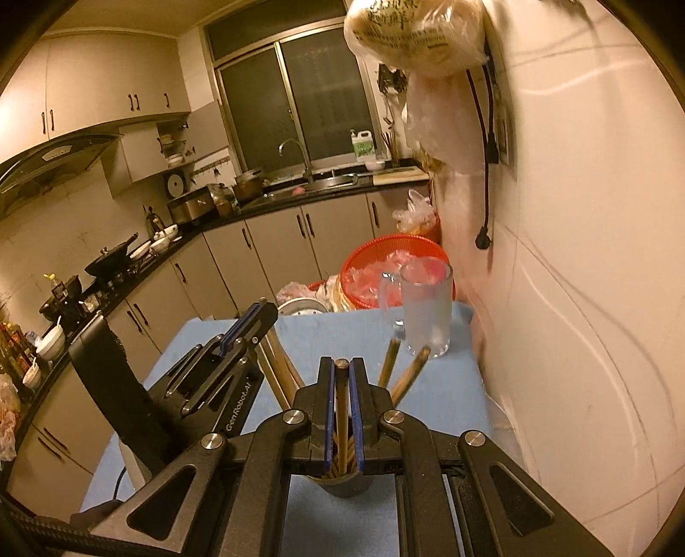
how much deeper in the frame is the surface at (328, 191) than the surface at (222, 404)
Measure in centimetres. Roughly 119.0 centimetres.
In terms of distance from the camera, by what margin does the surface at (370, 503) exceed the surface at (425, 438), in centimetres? Roughly 16.8 centimetres.
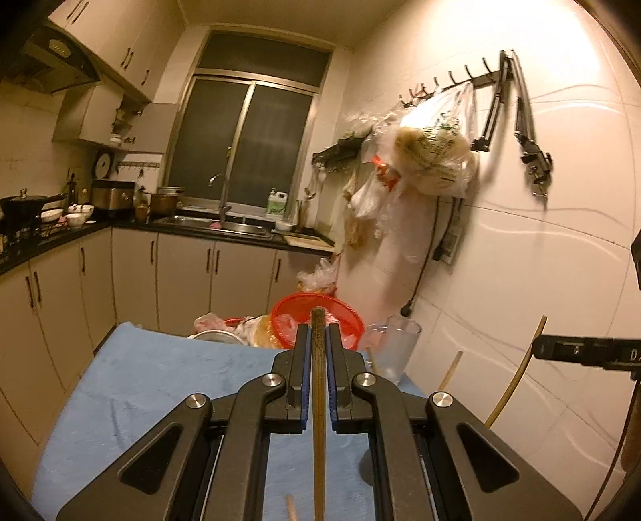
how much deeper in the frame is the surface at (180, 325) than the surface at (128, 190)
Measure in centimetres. Roughly 28.3 centimetres.
